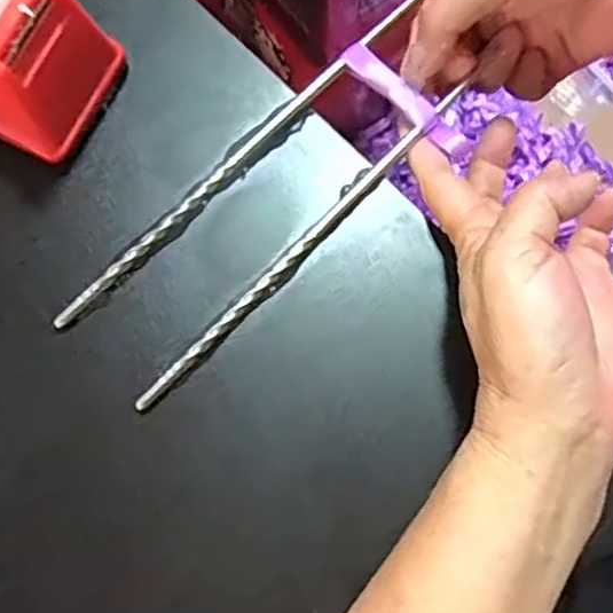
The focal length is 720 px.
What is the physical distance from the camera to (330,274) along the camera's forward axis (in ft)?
2.306

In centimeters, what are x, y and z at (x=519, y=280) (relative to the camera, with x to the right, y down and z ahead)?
(7.3, -0.9, 24.5)

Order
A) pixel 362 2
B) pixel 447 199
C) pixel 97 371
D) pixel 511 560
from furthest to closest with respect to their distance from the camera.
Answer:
pixel 97 371 > pixel 362 2 > pixel 447 199 > pixel 511 560

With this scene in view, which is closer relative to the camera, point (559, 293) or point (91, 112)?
point (559, 293)

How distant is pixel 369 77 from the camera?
0.320 meters

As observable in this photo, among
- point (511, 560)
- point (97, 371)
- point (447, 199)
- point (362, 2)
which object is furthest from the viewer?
point (97, 371)

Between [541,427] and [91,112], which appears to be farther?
[91,112]

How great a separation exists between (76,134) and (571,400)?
0.754 feet

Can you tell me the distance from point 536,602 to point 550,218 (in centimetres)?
13.4

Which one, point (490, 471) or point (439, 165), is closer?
point (490, 471)

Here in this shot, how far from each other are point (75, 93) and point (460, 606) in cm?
25.1

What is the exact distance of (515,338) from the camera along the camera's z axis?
0.245 meters

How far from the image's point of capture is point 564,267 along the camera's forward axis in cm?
25.4

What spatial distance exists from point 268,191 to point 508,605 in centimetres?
56.9

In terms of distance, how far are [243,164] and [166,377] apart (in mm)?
99

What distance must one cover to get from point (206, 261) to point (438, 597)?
537 millimetres

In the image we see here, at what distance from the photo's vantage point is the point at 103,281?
30.9 centimetres

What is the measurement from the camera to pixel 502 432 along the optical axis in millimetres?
249

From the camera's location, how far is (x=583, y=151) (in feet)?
2.534

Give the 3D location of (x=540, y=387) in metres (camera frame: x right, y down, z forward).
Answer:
(0.079, 0.027, 0.242)

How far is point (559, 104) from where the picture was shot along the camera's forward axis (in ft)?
2.784

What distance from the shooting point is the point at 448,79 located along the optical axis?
1.050 ft

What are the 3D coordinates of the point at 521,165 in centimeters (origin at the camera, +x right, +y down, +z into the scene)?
(23.3, -15.3, 77.8)
